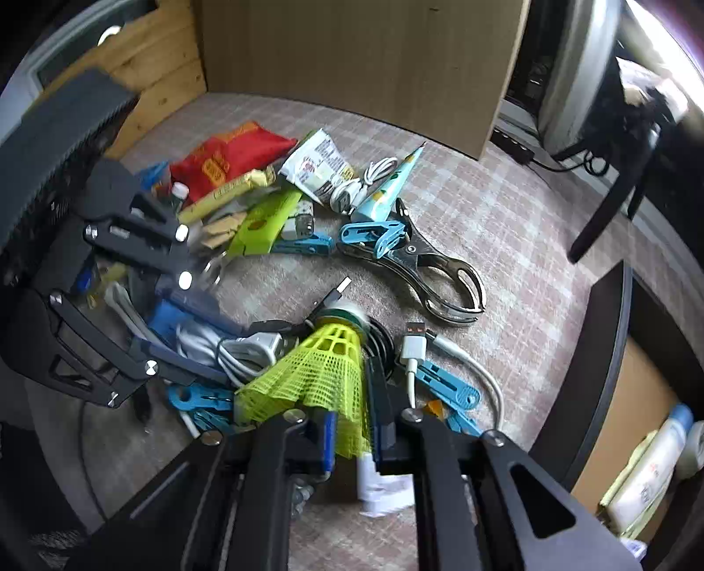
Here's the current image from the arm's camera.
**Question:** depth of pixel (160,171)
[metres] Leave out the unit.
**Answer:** 0.246

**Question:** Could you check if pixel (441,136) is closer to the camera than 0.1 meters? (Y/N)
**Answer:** N

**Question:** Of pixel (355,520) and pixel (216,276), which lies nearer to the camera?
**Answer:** pixel (355,520)

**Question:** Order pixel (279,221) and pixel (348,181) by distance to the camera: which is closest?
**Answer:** pixel (279,221)

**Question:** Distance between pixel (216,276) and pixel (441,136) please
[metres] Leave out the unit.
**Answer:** 0.258

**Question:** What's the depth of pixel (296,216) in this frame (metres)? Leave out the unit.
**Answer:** 0.187

